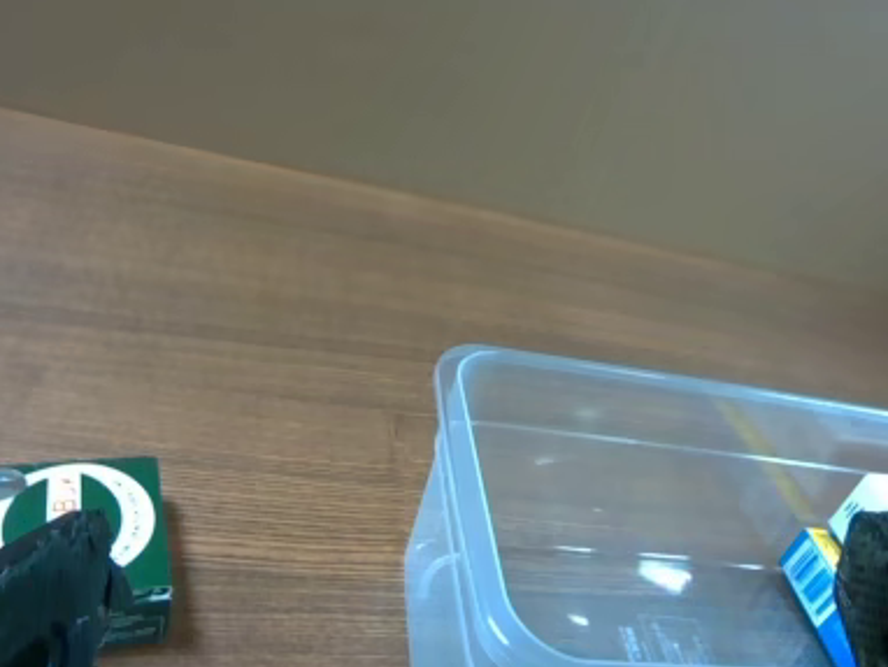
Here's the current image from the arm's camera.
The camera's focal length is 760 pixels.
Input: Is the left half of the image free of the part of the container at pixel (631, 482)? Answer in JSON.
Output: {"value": "yes"}
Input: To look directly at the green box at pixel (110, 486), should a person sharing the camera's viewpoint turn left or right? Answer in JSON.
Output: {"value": "left"}
